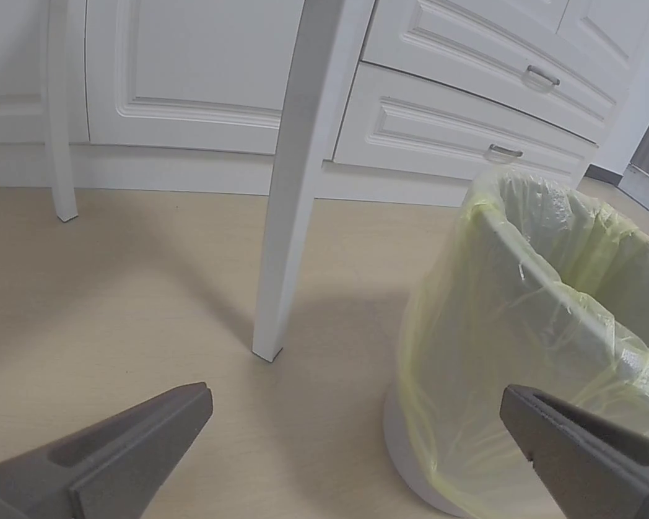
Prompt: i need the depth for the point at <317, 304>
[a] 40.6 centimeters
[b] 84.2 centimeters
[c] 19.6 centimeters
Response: [a]

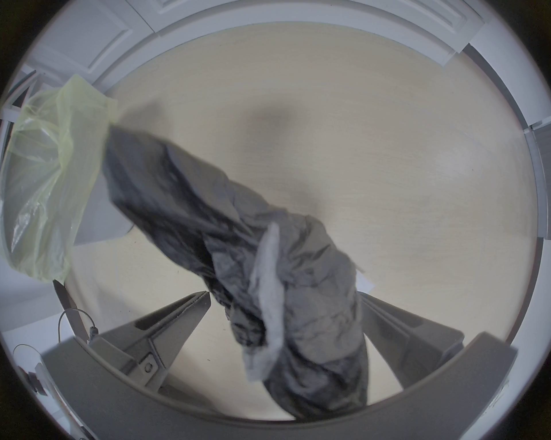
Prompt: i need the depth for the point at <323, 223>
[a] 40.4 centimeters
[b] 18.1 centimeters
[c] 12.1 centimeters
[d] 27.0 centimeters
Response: [b]

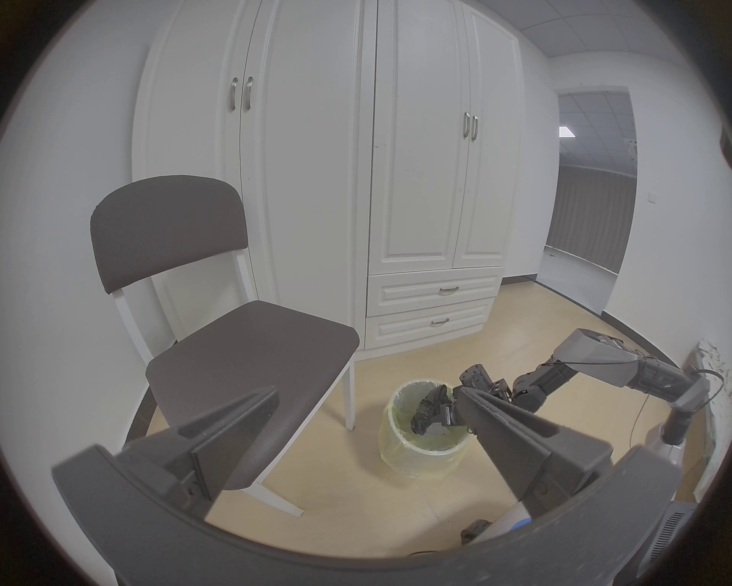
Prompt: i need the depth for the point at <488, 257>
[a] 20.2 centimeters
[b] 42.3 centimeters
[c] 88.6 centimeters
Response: [c]

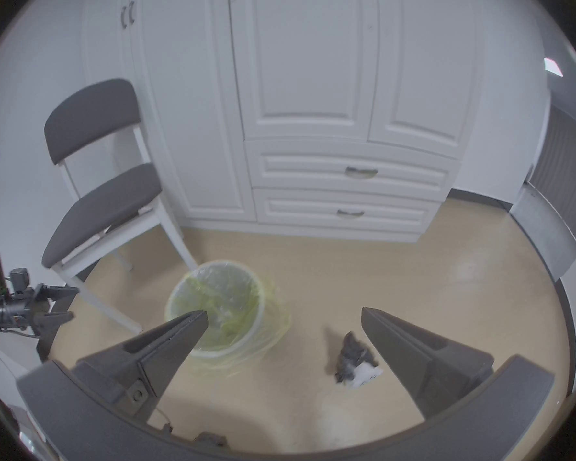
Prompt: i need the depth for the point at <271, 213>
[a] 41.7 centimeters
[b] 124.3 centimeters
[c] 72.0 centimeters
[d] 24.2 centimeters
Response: [c]

